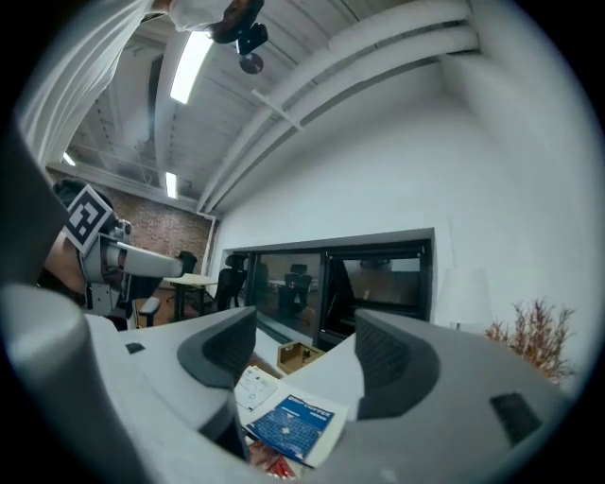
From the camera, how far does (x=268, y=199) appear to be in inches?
74.21

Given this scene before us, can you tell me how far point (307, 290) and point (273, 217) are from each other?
94.2cm

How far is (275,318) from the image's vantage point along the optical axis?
1.792 metres

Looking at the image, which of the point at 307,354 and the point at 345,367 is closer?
the point at 345,367

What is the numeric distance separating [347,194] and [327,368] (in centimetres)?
107.3

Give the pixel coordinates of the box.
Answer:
(288, 421)

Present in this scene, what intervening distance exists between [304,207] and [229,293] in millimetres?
1318

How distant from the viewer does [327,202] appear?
46.32 inches

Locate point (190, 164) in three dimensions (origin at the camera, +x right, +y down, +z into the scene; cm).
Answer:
(-218.2, -141.5, 210.8)

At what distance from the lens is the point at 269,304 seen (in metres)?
1.921

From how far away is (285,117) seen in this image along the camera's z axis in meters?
0.995

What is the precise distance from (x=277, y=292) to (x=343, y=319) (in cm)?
92.6

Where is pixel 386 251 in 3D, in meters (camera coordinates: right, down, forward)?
(0.633, 0.102, 1.010)

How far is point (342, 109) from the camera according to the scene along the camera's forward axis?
3.347ft

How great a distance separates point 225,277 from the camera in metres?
1.459

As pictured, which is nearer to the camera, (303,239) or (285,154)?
(303,239)

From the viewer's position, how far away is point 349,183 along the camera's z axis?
1.066 m
